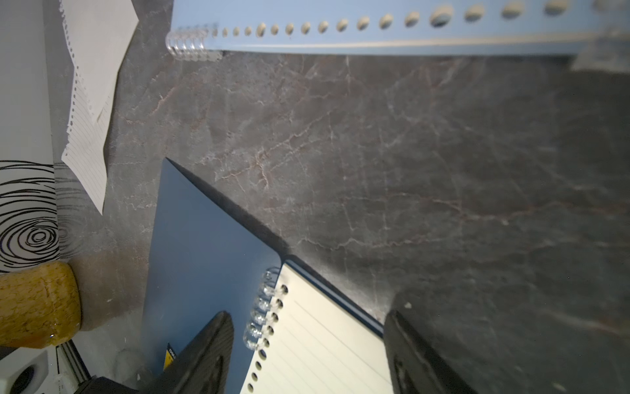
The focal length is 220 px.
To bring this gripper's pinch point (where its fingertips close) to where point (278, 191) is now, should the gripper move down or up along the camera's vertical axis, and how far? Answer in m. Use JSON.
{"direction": "up", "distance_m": 0.053}

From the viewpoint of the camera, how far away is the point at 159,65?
0.609ft

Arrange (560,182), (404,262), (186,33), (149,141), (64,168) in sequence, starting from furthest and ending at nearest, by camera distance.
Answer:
(64,168) > (149,141) > (186,33) > (404,262) > (560,182)

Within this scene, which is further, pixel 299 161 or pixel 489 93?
pixel 299 161

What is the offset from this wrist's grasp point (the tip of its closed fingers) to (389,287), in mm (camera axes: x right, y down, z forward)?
(35, -13, 2)

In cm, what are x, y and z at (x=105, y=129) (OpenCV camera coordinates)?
(-23.3, -7.1, 25.3)

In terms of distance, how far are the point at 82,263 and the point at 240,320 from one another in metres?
0.387

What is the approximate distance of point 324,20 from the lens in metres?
0.100

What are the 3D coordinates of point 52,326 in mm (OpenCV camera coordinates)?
(-414, 198, 356)

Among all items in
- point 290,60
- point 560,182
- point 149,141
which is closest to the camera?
point 560,182

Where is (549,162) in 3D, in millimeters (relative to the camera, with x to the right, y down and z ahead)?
(74, -10, 68)

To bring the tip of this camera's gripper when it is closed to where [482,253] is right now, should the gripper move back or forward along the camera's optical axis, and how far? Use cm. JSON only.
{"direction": "back", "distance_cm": 1.7}

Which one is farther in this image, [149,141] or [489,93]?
[149,141]

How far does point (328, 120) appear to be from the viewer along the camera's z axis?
10.7cm

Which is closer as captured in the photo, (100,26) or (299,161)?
(299,161)

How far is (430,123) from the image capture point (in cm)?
8.4

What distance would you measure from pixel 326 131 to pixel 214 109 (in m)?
0.089

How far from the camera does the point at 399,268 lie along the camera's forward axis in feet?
0.309

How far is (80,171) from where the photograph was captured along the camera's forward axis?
318 mm

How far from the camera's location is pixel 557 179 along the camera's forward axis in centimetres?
6.7

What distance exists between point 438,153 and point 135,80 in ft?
0.872

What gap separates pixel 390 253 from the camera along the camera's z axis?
96 millimetres

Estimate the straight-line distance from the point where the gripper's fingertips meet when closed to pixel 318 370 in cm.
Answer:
4.5

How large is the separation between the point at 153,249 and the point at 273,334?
157 millimetres

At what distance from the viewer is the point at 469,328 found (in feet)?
0.269

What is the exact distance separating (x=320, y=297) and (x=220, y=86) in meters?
0.138

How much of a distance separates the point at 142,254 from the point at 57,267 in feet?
1.013
